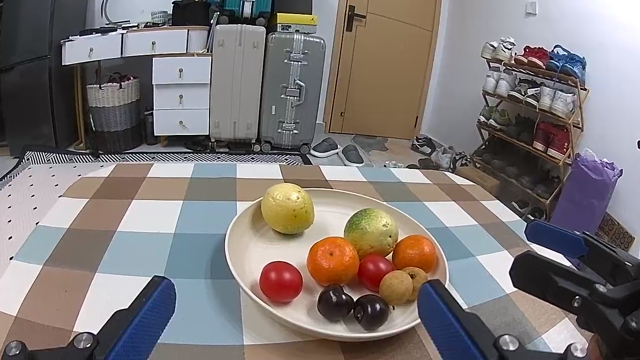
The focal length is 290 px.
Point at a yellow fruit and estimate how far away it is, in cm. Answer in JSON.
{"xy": [286, 204], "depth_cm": 26.4}
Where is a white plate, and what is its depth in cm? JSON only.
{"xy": [252, 242], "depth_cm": 26.9}
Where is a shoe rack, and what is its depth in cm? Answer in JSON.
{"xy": [501, 134], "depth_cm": 131.4}
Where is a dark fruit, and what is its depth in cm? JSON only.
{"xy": [370, 308], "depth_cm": 18.6}
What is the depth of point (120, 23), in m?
1.491
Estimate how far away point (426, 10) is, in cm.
189.8
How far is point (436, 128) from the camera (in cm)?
228.1
